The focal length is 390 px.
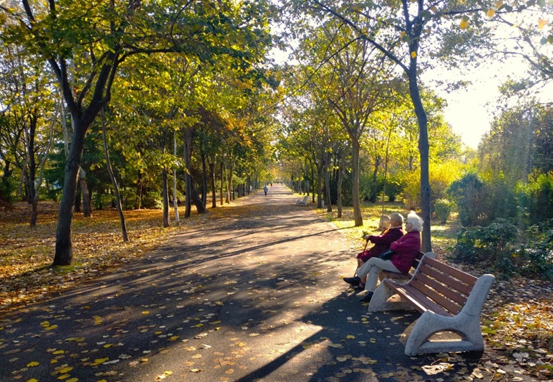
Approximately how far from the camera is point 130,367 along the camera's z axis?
3979 mm

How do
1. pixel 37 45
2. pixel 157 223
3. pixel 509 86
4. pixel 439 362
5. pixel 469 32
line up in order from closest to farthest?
pixel 439 362 < pixel 37 45 < pixel 469 32 < pixel 509 86 < pixel 157 223

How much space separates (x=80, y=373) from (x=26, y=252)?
31.8ft

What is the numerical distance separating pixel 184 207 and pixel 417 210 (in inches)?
822

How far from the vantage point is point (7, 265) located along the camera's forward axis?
9.73 metres

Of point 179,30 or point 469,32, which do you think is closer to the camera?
point 179,30

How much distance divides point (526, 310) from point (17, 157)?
31.8 meters

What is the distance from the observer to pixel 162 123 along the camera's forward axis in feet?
43.1

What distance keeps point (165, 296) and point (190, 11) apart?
6.11 metres

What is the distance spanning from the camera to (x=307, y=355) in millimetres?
4211

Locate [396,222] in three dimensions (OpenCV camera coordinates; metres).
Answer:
(2.08, 0.55, 6.82)

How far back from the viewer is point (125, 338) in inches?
188

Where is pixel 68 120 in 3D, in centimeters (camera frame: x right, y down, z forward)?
(-1264, -428, 2381)

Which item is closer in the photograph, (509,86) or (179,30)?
(179,30)

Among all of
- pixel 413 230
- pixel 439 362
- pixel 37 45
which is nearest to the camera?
pixel 439 362

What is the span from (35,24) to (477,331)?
8394 millimetres

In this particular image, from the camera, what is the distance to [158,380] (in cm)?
367

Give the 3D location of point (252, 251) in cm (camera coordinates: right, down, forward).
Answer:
(-68, 173, 1119)

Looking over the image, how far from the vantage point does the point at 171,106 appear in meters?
15.8

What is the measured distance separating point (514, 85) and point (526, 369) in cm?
1312

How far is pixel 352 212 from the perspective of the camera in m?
26.6

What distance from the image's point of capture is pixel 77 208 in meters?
31.9

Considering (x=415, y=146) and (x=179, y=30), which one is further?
(x=415, y=146)
